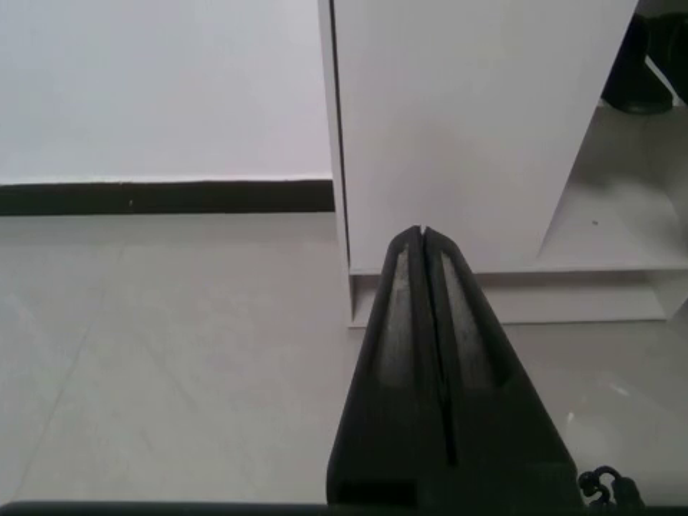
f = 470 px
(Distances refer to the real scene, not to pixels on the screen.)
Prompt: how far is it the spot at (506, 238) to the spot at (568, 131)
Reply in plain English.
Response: The actual distance between the spot at (506, 238) and the spot at (568, 131) is close to 13.9 cm.

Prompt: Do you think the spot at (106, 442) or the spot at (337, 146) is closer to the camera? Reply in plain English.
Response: Comparing how far the spot at (106, 442) and the spot at (337, 146) are from the camera, the nearer is the spot at (337, 146).

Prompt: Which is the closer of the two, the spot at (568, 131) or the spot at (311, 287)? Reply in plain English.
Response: Of the spot at (568, 131) and the spot at (311, 287), the lower depth value goes to the spot at (568, 131).

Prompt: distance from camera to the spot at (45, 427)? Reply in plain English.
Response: Measured from the camera, the spot at (45, 427) is 58.8 cm away.

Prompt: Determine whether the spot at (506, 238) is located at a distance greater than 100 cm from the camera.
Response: Nope.

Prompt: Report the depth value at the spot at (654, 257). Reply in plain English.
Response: The spot at (654, 257) sits 53.5 cm from the camera.

